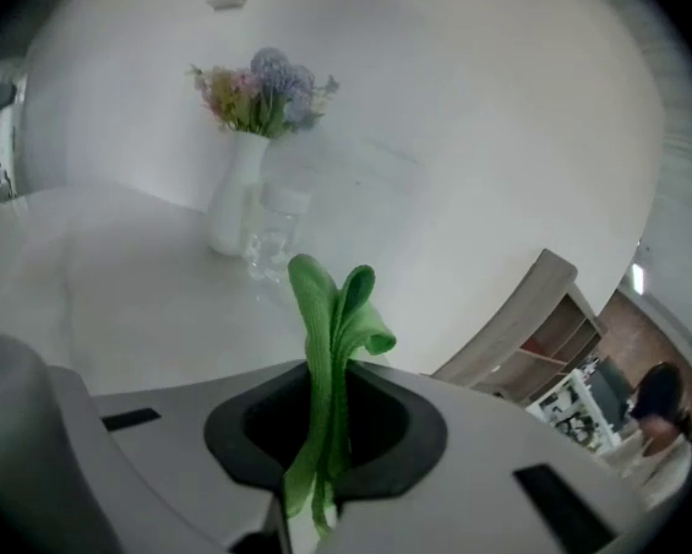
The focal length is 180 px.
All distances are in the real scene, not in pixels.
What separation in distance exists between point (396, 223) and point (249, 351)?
0.358m

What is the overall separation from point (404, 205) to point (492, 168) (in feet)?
0.743

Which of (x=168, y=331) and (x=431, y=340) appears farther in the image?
(x=431, y=340)

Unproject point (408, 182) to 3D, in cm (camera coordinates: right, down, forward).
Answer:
(12.9, -19.2, 34.3)

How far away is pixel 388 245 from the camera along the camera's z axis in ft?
1.351

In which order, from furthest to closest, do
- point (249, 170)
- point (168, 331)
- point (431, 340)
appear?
point (431, 340) → point (249, 170) → point (168, 331)

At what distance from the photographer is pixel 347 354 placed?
0.103 metres

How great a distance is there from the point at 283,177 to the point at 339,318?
35.1 centimetres

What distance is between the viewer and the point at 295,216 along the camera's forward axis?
0.224 meters

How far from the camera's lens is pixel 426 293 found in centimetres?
47.8

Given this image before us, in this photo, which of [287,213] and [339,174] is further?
[339,174]

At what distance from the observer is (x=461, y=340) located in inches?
22.80

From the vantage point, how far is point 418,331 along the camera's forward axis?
54.9 cm

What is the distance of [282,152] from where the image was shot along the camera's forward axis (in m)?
0.315

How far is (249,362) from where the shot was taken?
0.168 m

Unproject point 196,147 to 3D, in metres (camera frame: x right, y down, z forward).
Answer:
(-0.340, -0.298, 0.292)

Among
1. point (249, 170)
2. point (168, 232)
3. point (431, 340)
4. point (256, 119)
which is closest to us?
point (256, 119)

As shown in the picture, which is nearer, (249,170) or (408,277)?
(249,170)

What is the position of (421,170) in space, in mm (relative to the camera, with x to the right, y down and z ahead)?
(156, -212, 331)

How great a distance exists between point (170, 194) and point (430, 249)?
0.678m

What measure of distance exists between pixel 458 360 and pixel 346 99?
32.64 inches

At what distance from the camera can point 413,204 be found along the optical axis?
1.200ft

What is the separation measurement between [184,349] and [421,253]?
0.460 meters
